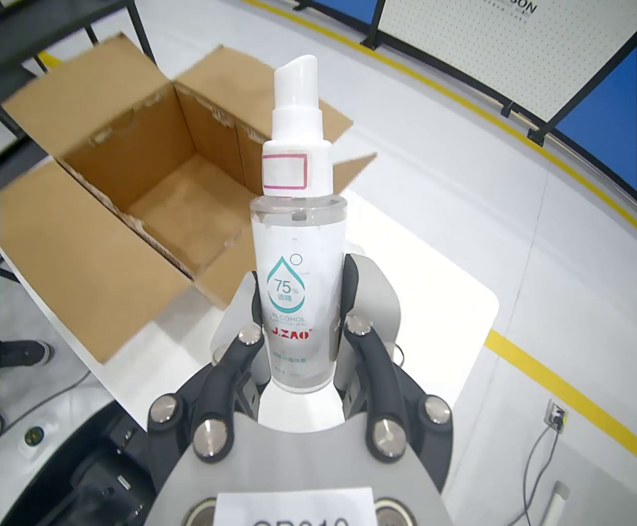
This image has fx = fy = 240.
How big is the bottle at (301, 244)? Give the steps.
Physical span ≈ 14.2 cm
Edges: (287, 63), (313, 391)
Span in the image = √((313 − 287)² + (391 − 63)²) = 329 px
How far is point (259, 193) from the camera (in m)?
0.496
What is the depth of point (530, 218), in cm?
134.8
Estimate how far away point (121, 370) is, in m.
0.375
